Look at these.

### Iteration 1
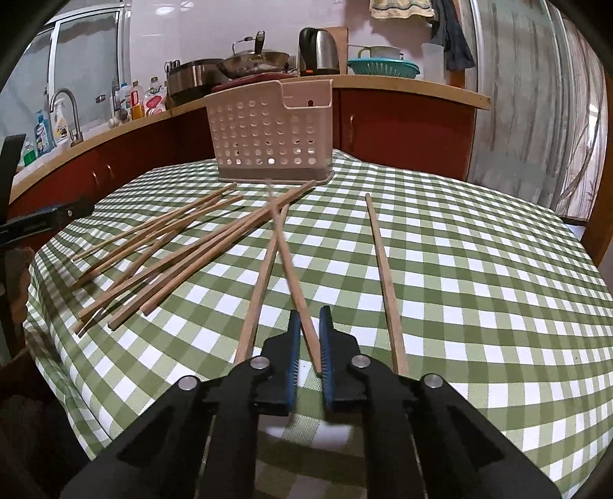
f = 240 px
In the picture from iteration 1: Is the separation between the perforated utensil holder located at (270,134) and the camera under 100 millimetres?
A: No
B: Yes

A: No

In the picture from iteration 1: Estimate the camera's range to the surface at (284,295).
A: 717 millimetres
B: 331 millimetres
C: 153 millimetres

C: 153 millimetres


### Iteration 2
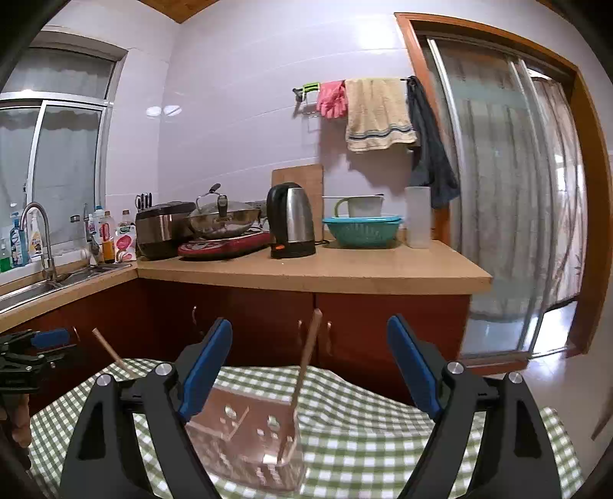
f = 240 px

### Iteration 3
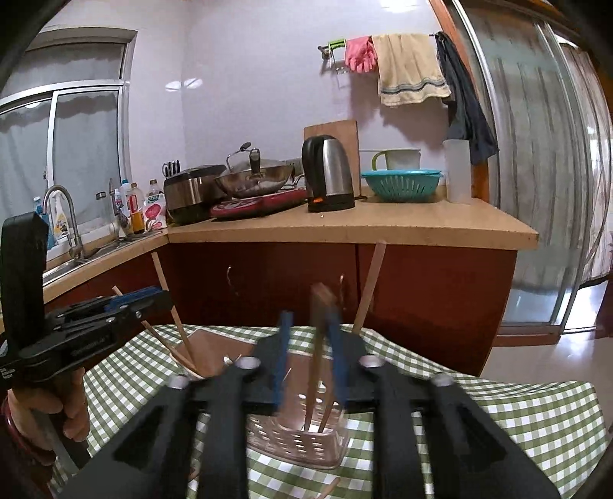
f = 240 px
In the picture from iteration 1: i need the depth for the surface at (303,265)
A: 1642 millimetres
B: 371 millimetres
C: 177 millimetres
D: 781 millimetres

C: 177 millimetres

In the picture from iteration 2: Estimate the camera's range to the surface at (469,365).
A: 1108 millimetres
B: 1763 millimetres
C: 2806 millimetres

A: 1108 millimetres


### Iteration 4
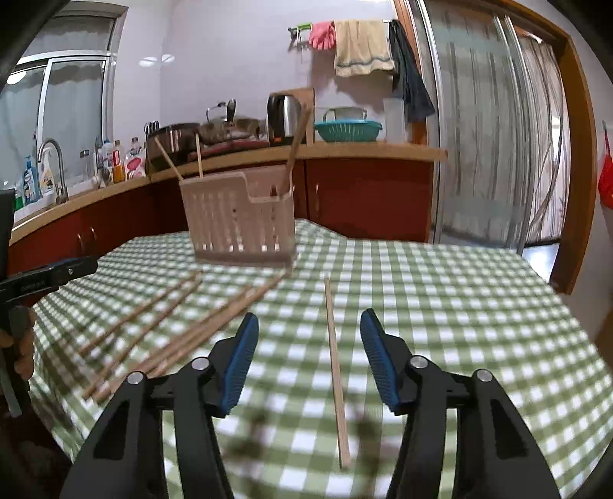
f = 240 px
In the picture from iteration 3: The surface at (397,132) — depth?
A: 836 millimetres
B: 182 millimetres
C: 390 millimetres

A: 836 millimetres

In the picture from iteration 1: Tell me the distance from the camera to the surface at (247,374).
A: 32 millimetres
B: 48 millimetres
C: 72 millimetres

C: 72 millimetres

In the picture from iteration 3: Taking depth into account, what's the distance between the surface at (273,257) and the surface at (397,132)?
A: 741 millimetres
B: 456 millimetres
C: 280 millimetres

A: 741 millimetres

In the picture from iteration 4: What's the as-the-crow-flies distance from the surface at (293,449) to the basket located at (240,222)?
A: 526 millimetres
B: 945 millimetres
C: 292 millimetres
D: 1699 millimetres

C: 292 millimetres

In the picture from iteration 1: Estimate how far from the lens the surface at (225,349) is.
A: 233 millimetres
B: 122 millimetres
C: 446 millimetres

B: 122 millimetres

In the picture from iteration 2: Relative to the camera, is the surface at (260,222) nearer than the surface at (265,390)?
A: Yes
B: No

B: No

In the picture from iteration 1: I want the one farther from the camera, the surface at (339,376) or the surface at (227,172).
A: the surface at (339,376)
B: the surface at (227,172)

B: the surface at (227,172)

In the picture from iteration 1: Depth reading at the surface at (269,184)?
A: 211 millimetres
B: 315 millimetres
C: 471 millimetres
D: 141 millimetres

B: 315 millimetres

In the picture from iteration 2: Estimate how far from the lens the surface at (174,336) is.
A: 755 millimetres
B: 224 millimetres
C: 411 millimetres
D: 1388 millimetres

A: 755 millimetres

